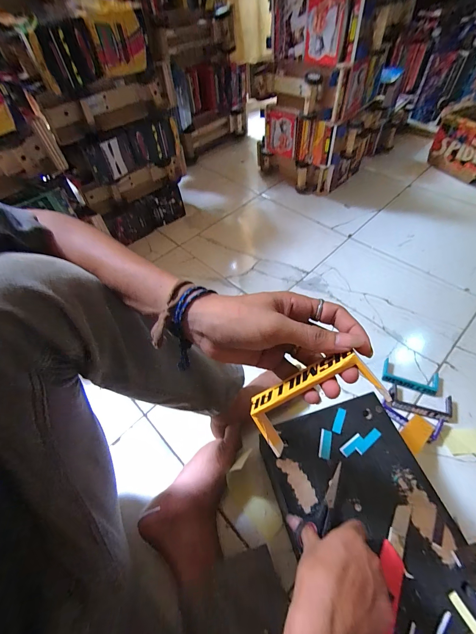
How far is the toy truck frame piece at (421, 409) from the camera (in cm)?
58.4
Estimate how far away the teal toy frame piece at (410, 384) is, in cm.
62.0
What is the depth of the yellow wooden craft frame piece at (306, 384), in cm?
24.1
